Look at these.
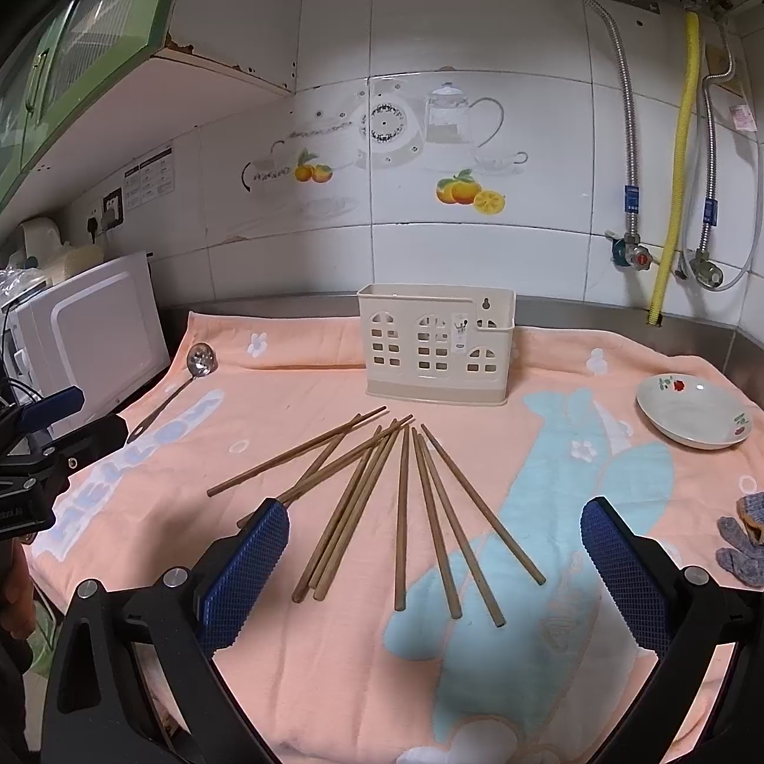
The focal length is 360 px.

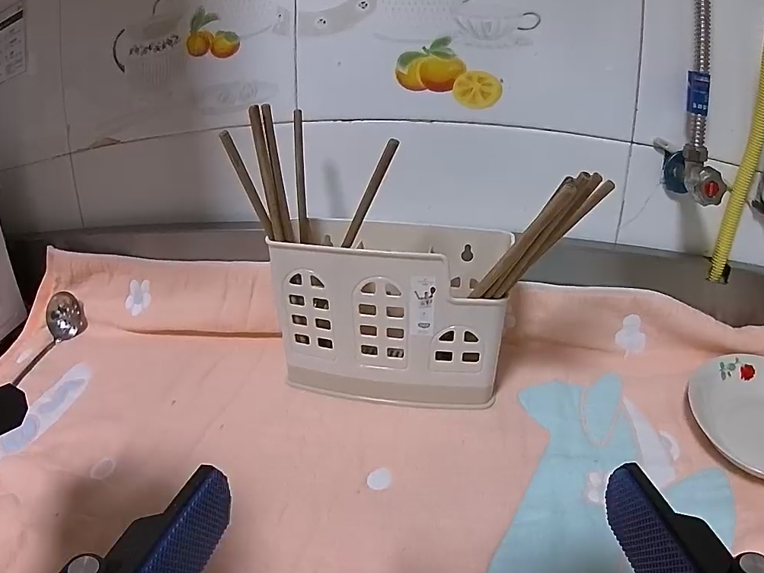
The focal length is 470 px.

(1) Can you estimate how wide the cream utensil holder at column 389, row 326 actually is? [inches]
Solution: 7.5 inches
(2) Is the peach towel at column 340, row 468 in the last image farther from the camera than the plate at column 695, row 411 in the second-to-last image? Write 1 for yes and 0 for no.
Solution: 0
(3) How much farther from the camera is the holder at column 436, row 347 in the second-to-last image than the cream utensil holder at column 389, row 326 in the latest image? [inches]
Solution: 2.7 inches
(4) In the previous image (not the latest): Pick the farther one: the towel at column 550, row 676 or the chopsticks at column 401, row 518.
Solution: the chopsticks
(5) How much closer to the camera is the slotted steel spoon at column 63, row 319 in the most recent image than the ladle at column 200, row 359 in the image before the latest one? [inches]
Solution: 3.2 inches
